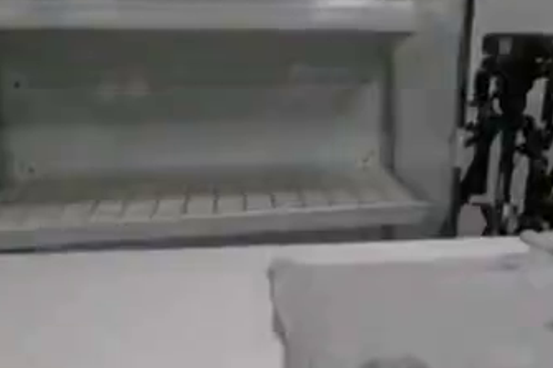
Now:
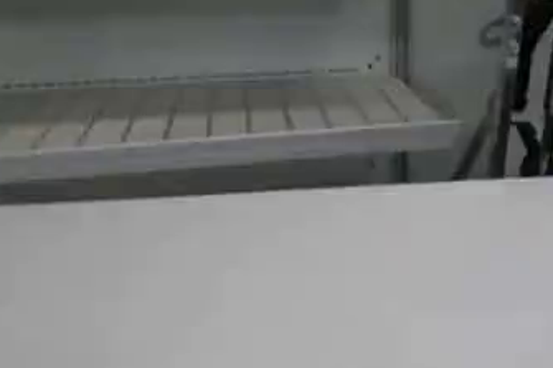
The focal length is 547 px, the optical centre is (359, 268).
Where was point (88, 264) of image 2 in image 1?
[198, 279]
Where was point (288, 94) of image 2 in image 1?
[301, 181]
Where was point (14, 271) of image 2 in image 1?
[158, 282]
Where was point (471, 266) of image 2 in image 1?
[408, 282]
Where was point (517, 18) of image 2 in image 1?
[460, 136]
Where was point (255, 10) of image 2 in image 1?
[278, 119]
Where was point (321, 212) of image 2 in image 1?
[326, 256]
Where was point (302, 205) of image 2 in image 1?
[315, 252]
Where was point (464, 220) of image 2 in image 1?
[409, 261]
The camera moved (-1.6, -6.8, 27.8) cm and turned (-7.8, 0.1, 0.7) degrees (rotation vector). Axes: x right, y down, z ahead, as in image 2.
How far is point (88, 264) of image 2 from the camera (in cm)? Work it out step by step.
Same point in image 1: (198, 279)
Lens distortion: small
With the camera's turn undone = (198, 279) rotated by (7.8, -0.1, -0.7) degrees = (196, 206)
Parallax in x = 196 - 88 = 108 px
Pixels from centre = 196 - 359 = -163 px
Depth = (focal length * move right - pixels from centre * move ahead) / parallax = (547 * (-1.6) - (-163) * 27.8) / 108 = (-875.2 - (-4531.4)) / 108 = 3656.2 / 108 = 33.9 cm
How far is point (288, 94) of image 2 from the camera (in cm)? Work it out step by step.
Same point in image 1: (301, 181)
Lens distortion: small
With the camera's turn undone = (301, 181) rotated by (7.8, -0.1, -0.7) degrees = (297, 103)
Parallax in x = 297 - 288 = 9 px, too small to triangulate
Depth ~ 96.1 cm
